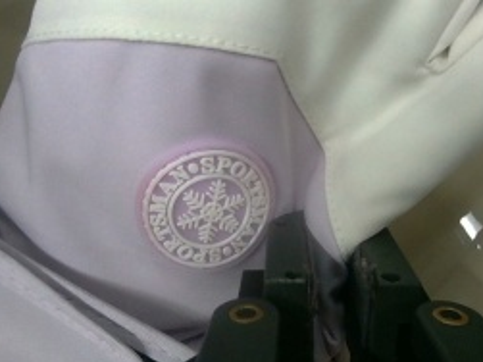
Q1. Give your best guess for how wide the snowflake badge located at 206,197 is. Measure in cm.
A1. 2.6

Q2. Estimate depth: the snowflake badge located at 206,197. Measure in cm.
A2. 8.2

